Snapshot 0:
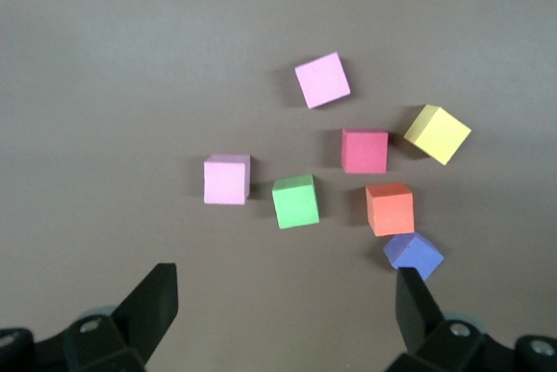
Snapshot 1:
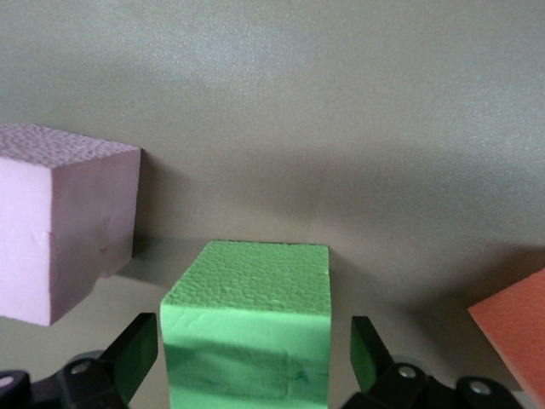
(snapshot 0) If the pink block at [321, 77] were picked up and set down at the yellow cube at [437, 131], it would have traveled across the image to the right.
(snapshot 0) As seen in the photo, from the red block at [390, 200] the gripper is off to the left.
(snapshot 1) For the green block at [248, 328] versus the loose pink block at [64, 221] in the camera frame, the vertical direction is down.
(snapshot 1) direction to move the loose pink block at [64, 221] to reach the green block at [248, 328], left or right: right
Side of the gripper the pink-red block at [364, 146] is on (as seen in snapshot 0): right
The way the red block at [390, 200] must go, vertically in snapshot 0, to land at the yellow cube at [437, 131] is up.
